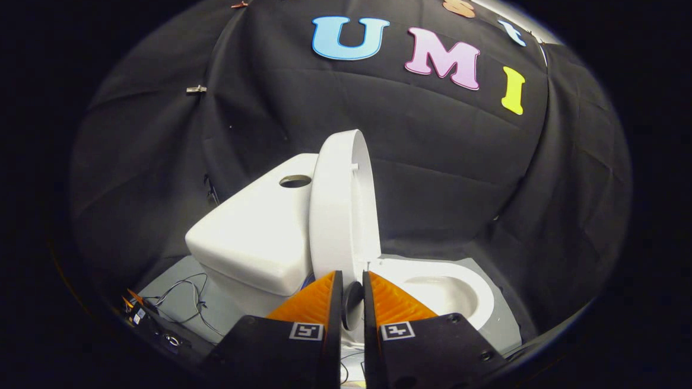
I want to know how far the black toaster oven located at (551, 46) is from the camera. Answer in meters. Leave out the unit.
No black toaster oven in this image.
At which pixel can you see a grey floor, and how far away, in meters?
(220, 300), 0.55 m
